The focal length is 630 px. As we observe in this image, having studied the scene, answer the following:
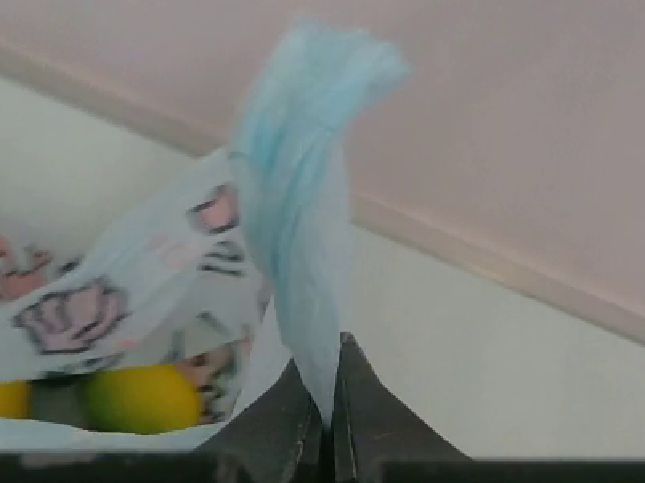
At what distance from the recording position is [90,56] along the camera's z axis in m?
0.511

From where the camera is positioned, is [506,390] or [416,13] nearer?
[416,13]

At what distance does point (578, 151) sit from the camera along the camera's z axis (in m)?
0.409

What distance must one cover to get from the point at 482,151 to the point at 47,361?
309mm

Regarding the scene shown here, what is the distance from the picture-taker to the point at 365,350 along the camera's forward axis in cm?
46.1

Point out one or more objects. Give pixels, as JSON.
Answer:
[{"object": "twisted handle strip", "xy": [304, 190]}]

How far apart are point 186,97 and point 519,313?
31.8 centimetres

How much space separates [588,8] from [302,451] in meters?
0.326

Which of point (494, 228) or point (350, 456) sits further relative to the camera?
point (494, 228)

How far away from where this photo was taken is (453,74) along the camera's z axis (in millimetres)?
397

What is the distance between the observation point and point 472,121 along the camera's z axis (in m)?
0.422

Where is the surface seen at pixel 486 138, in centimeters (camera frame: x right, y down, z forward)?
(11.2, -7.0, 43.0)

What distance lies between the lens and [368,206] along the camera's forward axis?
0.526 metres

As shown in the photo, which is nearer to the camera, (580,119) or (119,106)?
(580,119)

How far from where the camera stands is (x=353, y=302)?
0.479 metres

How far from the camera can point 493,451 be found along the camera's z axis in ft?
1.447

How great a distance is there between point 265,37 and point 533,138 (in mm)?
191

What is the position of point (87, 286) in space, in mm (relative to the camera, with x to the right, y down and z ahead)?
(-98, 19, 262)
